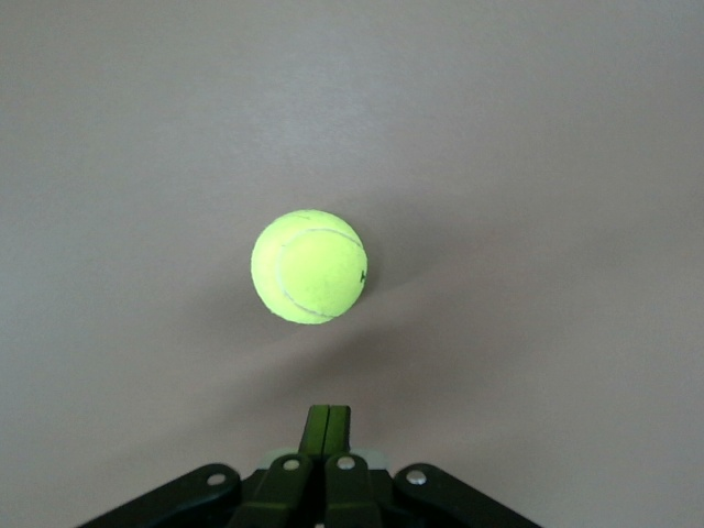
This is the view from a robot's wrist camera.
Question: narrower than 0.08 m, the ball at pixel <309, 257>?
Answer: Yes

